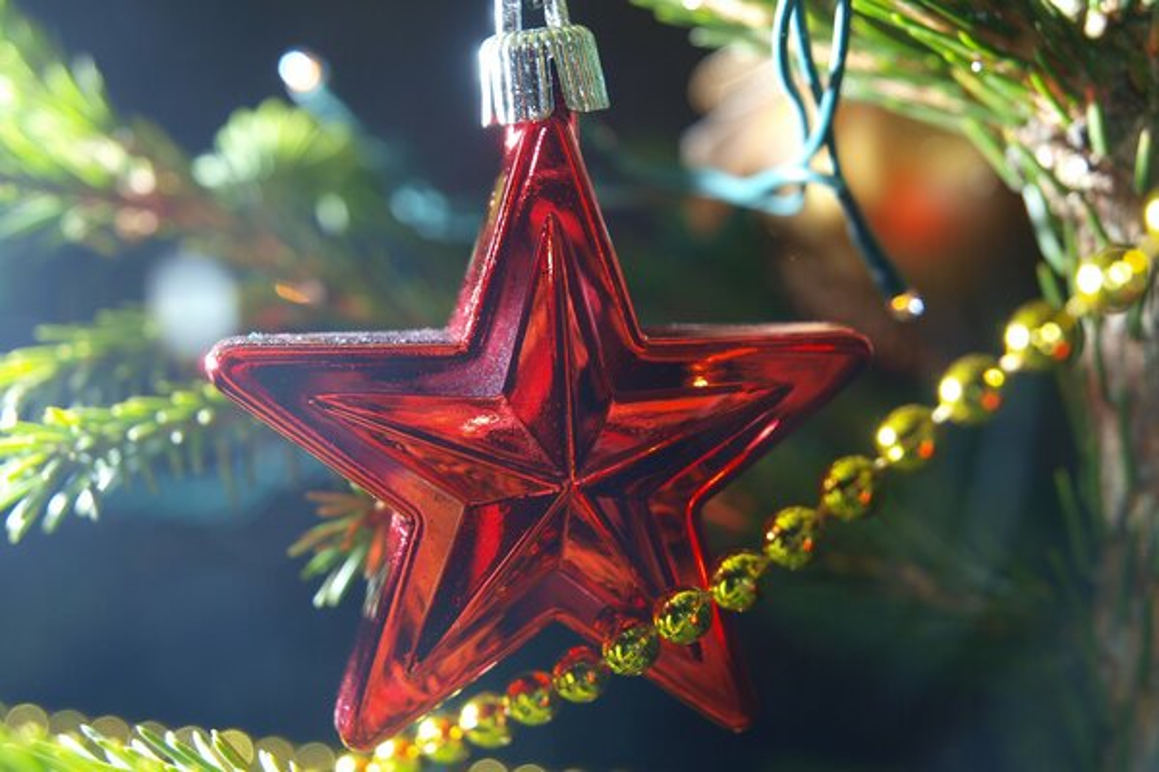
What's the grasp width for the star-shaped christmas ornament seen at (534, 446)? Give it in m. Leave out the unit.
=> 0.062
